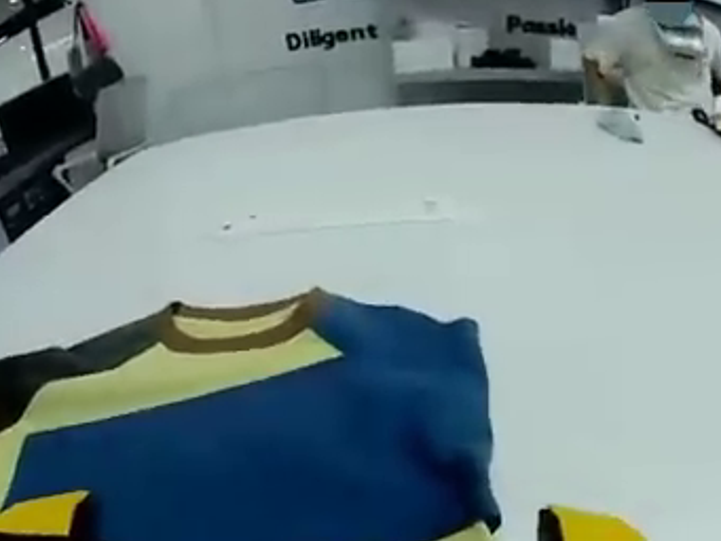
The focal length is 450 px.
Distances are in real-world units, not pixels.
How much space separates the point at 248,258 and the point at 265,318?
0.365ft

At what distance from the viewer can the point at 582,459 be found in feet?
0.647

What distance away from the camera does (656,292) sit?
0.306 meters

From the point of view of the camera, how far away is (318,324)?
1.025 feet

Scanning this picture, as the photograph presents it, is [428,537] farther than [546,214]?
No

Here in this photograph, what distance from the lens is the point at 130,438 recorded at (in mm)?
235

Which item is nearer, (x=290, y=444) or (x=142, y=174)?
(x=290, y=444)

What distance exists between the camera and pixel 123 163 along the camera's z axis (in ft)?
3.158

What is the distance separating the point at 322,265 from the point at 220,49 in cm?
248.6

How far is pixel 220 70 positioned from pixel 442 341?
257.7cm

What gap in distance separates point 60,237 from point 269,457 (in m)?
0.580

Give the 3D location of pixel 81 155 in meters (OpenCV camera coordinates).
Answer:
(-1.463, -0.652, 1.993)

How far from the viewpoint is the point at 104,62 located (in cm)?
205.3

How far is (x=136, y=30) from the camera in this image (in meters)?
2.094

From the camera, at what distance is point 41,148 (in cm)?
199.1

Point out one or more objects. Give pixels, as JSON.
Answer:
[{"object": "white desk", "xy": [707, 307]}]

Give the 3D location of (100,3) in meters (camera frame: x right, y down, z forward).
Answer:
(-1.461, -1.638, 1.962)
